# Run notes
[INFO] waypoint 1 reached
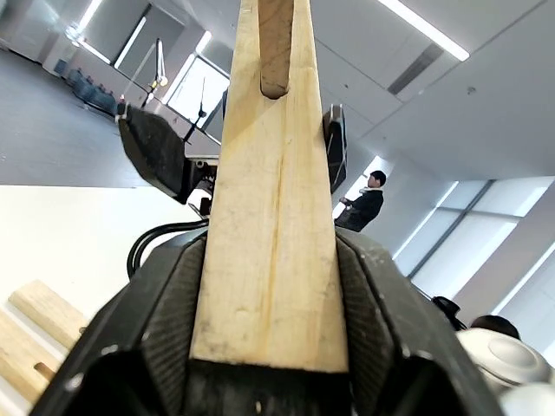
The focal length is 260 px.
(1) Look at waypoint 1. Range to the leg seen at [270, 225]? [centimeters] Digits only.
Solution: 8.3
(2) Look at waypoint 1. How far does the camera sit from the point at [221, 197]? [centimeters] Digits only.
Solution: 8.8
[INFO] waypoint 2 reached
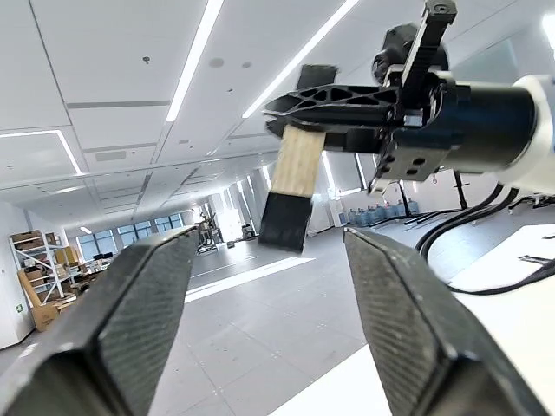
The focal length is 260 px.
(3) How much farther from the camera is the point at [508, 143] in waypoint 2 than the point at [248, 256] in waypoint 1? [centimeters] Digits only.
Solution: 8.3
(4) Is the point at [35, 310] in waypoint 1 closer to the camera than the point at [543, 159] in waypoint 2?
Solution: no
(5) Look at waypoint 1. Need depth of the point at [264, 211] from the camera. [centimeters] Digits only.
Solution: 8.5
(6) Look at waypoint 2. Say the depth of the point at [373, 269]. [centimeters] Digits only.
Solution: 7.3
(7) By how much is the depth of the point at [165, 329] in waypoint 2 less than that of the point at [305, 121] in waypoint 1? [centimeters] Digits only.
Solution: 3.0
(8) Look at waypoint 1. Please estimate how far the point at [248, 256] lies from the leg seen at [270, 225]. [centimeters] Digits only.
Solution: 1.2
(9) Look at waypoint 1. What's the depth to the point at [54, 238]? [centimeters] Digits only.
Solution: 46.2
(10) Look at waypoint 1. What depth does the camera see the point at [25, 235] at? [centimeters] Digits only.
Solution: 42.7
